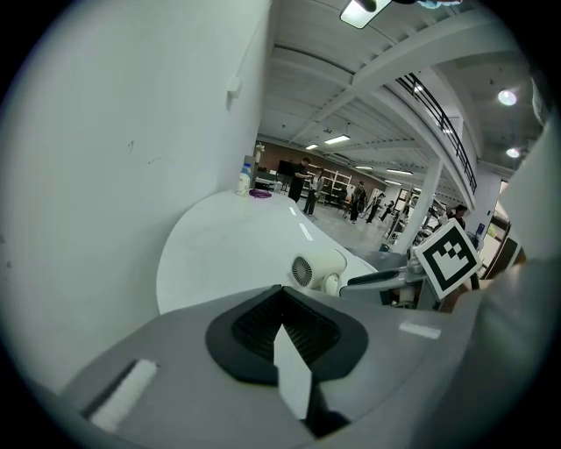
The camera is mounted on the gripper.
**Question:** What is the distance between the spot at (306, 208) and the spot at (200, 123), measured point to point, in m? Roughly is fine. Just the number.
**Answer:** 4.27

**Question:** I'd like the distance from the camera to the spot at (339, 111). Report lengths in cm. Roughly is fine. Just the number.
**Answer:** 229

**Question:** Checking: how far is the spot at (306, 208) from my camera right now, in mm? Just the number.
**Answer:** 4465

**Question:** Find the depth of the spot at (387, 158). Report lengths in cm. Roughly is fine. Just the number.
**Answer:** 366

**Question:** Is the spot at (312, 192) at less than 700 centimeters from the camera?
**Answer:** Yes.

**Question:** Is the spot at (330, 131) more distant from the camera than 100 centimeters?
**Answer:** Yes.

